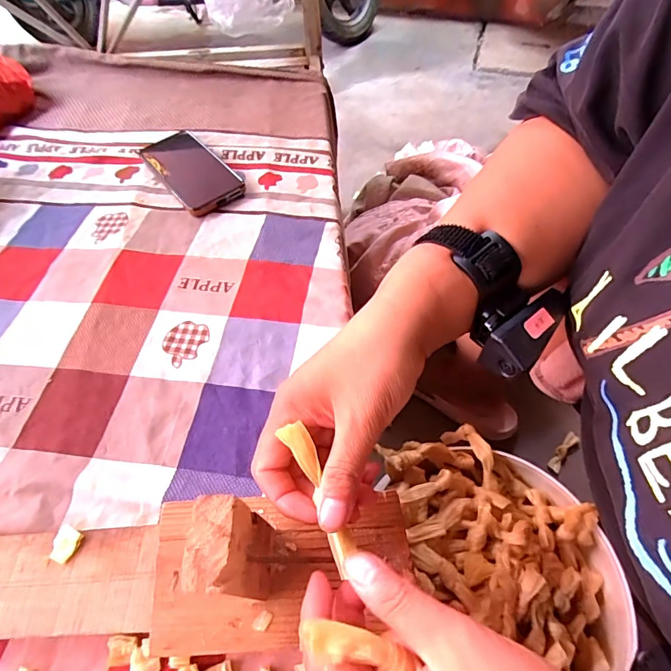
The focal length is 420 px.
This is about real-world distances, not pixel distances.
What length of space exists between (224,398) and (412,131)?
116.7 cm

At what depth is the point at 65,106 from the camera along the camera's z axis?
65.2cm

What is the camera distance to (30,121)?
0.613m

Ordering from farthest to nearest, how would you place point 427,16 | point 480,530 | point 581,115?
point 427,16
point 480,530
point 581,115

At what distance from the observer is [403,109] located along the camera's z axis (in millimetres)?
1301

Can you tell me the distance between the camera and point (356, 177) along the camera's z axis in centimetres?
113.1

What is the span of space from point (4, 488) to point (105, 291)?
201mm

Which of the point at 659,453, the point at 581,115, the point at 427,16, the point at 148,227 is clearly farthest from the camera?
the point at 427,16

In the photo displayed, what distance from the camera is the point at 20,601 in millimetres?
275

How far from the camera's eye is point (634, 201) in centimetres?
23.0

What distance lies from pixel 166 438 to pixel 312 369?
18.7cm

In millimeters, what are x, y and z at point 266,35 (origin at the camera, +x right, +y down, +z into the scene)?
(-115, -501, 696)

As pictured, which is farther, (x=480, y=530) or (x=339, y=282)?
(x=339, y=282)

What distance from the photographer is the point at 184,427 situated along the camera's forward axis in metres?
0.358

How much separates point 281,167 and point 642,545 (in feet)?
1.735

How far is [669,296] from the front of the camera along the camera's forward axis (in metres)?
0.204

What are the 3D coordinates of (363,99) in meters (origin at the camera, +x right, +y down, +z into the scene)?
(0.089, -0.762, 1.348)

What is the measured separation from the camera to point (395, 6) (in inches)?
64.00

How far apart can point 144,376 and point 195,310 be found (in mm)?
85

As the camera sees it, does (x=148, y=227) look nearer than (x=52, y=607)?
No

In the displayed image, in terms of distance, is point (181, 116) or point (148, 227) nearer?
point (148, 227)

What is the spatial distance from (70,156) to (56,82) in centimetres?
21.5

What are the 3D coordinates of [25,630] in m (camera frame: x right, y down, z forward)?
(-0.199, 0.189, 0.268)
